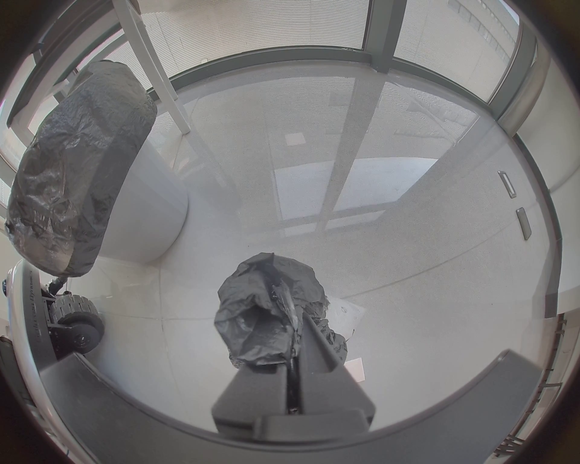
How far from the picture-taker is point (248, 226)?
0.769 feet

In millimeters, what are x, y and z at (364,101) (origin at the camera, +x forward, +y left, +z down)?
(339, -217, -376)

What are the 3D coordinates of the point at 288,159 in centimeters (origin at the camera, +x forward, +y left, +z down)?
(27.0, 0.2, -13.4)

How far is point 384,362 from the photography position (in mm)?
156

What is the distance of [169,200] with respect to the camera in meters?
0.202

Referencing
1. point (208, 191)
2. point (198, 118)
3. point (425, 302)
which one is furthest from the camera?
point (198, 118)

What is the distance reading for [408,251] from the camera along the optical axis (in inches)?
7.97

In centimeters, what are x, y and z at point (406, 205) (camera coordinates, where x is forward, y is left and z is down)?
(22.7, -20.1, -4.6)

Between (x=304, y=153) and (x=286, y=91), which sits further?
(x=286, y=91)

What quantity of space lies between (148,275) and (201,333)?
0.149 metres

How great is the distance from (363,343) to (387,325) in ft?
0.133

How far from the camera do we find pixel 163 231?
19.9 centimetres

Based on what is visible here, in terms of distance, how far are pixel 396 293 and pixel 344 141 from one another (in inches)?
11.41

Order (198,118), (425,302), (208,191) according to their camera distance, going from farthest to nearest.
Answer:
(198,118) > (208,191) > (425,302)

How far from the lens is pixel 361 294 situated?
190 millimetres

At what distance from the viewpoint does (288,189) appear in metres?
0.248

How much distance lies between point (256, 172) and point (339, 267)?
210 millimetres

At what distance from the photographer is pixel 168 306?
203mm

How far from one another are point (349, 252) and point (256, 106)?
0.430m

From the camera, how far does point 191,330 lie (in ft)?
0.625

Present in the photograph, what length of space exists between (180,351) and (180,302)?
83 mm

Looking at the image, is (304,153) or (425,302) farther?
(304,153)

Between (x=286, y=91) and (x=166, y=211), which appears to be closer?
(x=166, y=211)
